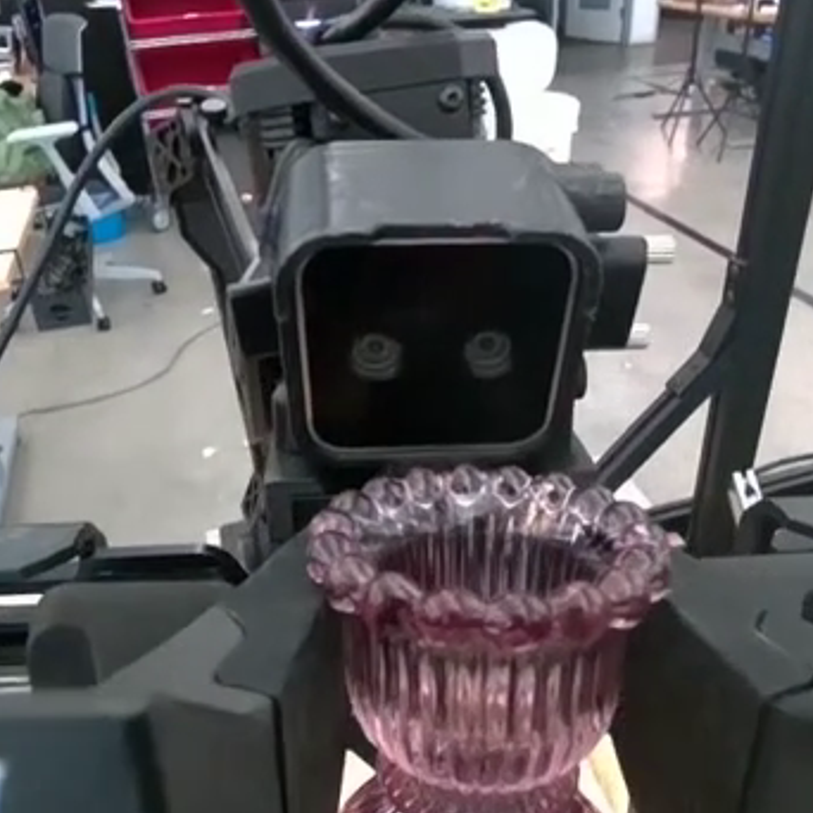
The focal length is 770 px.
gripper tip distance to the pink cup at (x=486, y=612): 3.2 centimeters
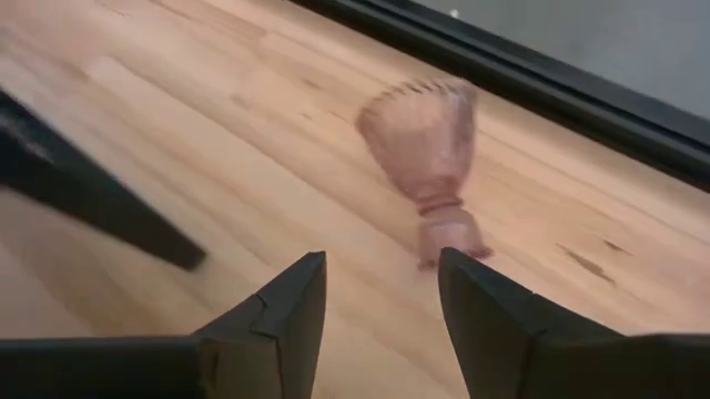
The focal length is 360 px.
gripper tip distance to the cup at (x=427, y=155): 9.7 centimeters
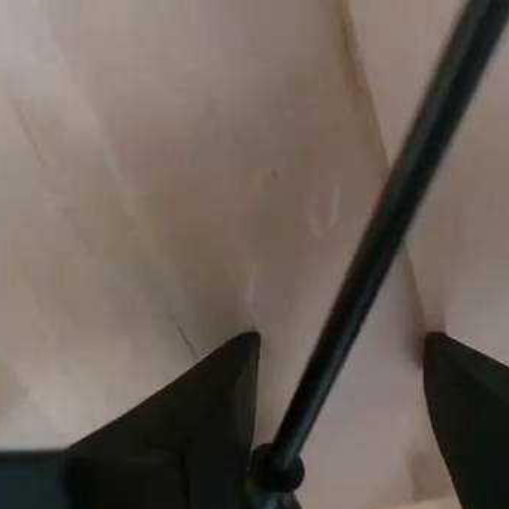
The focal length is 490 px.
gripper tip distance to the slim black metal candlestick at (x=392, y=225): 3.3 centimeters
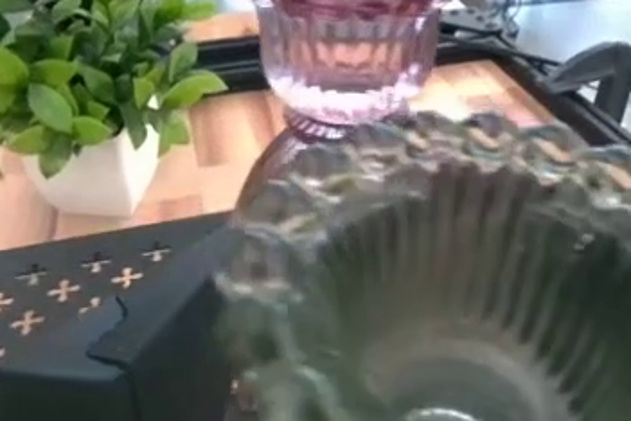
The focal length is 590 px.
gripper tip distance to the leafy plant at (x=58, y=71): 24.1 centimeters
